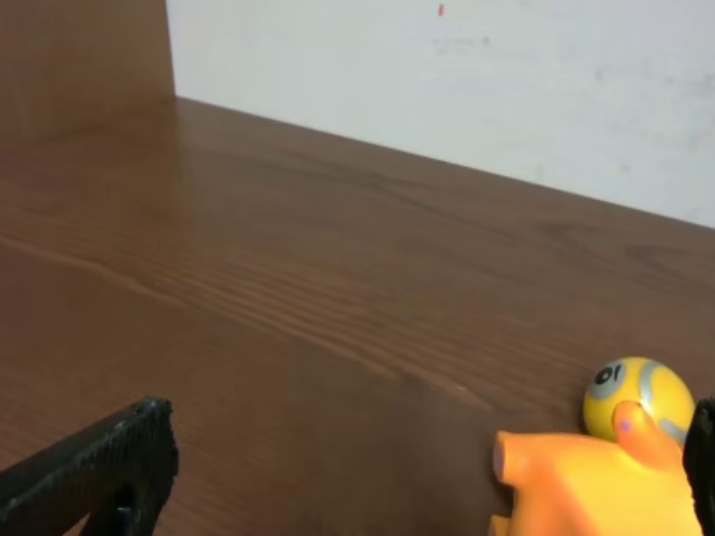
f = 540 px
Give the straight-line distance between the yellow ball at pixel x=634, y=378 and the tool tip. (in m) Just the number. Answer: 0.221
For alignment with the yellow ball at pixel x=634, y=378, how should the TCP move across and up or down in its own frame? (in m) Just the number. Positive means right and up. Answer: (0.112, -0.117)
